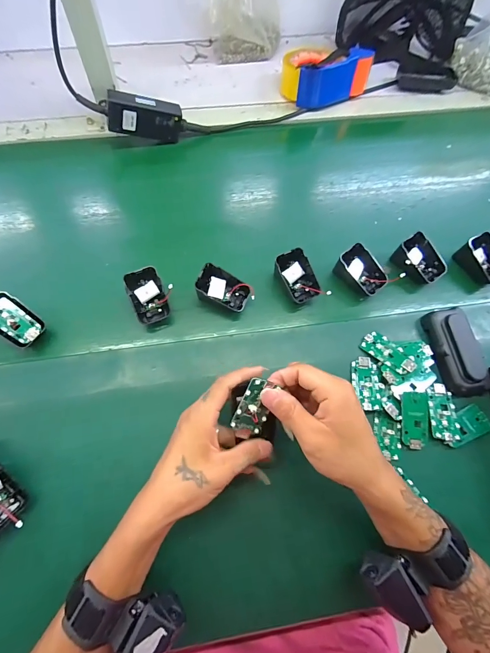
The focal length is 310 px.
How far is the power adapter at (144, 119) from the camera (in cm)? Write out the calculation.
Opposite edges: (107, 109), (182, 126)
True span ≈ 12.5 cm
Span in pixels = √((182 - 107)² + (126 - 109)²) = 77 px
Depth = focal length × true span / span in pixels = 310 × 12.5 / 77 = 50.3 cm
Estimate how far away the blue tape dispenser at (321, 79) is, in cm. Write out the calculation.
Opposite edges: (280, 79), (368, 77)
True span ≈ 16.4 cm
Span in pixels = √((368 - 280)² + (79 - 77)²) = 88 px
Depth = focal length × true span / span in pixels = 310 × 16.4 / 88 = 57.8 cm
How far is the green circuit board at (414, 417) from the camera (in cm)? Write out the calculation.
Opposite edges: (414, 392), (415, 450)
True span ≈ 6.7 cm
Span in pixels = √((415 - 414)² + (450 - 392)²) = 58 px
Depth = focal length × true span / span in pixels = 310 × 6.7 / 58 = 35.8 cm
